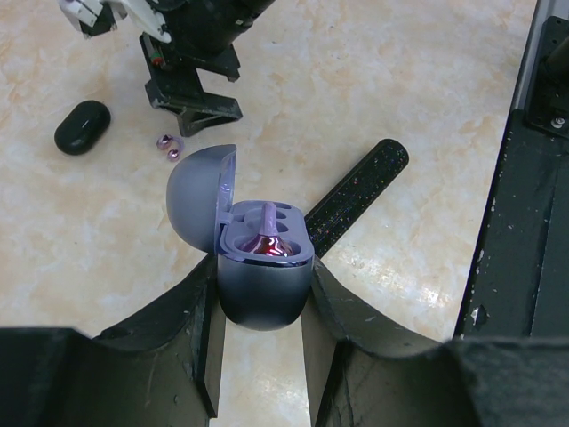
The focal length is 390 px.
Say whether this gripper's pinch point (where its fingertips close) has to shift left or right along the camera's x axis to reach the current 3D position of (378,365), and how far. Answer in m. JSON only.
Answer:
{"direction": "right", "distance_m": 0.022}

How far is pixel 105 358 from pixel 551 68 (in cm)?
61.1

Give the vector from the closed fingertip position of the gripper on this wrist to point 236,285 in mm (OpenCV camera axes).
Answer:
(-4, -1, -48)

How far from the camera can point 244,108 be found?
1.455ft

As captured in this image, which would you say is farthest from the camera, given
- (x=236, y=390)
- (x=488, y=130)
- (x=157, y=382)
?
(x=488, y=130)

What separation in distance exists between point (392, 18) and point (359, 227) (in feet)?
1.023

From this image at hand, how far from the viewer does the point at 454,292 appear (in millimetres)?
395

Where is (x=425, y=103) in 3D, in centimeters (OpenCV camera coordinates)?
(17.2, -13.5, 48.0)

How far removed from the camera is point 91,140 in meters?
0.387

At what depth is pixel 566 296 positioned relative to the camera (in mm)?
402

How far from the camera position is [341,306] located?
0.303ft

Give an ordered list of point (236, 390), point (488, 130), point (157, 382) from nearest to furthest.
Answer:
point (157, 382) < point (236, 390) < point (488, 130)

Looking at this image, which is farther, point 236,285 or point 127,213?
point 127,213

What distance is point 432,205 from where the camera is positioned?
0.429 m

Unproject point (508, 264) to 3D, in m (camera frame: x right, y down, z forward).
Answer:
(0.233, 0.053, 0.411)

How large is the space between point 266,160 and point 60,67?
268mm

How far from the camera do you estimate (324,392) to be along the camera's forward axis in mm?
98

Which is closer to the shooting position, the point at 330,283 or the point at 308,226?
the point at 330,283

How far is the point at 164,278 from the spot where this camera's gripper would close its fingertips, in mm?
241

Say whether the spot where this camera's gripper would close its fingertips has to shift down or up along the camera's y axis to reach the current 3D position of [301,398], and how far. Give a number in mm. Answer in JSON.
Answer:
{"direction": "down", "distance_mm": 144}

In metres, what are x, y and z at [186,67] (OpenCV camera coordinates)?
(-0.084, -0.124, 0.321)

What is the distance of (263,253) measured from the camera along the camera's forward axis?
10.0 centimetres

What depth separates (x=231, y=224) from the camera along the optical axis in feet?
0.359

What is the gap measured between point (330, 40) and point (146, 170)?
0.949ft

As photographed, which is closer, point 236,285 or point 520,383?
point 520,383

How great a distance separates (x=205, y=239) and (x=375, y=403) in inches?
2.37

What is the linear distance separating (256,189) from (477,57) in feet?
1.167
